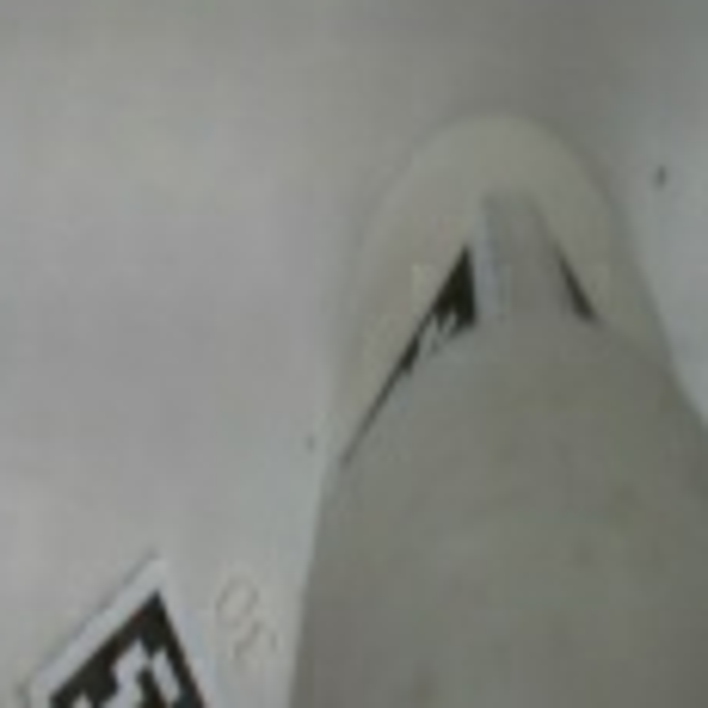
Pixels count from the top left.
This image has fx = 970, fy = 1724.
the spot at (384, 181)/the spot at (538, 304) farther from lens: The spot at (384, 181).
depth reading for the leg at pixel (557, 649): 49 mm.
the spot at (637, 40) depth value: 128 mm.
less depth (the spot at (514, 354) vs the spot at (150, 563)): The spot at (514, 354).
depth reading for the spot at (649, 631): 50 mm.
the spot at (286, 95) camera distance: 132 mm.
true distance the spot at (384, 181) to the spot at (150, 563): 48 mm.
the leg at pixel (557, 649)–the spot at (649, 631) distance: 5 mm.
